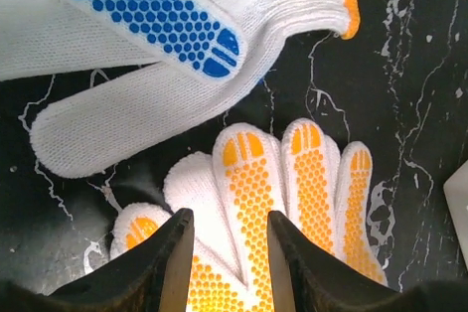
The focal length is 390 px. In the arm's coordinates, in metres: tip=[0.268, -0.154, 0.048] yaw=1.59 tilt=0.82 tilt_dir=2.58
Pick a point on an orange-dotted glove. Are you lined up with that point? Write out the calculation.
Orange-dotted glove: pixel (253, 176)
Where the gripper would land if it went straight down: (197, 198)
Error right in the image ≈ 0.024 m
Error up in the image ≈ 0.009 m
Image right, in the arm's axes = (cos(yaw), sin(yaw)) = (cos(1.59), sin(1.59)) = (-0.019, 1.000)
Image up, in the arm's axes = (-sin(yaw), cos(yaw)) = (-1.000, -0.019)
Move = error right × image right + error up × image up = 0.024 × (-0.019, 1.000) + 0.009 × (-1.000, -0.019) = (-0.009, 0.024) m
Goal = tip + move = (0.268, -0.154) + (-0.009, 0.024) = (0.259, -0.130) m
Length of the move = √((-0.009)² + 0.024²) = 0.026 m
Lined up (within 0.02 m)? 0.026 ≥ 0.02, so no
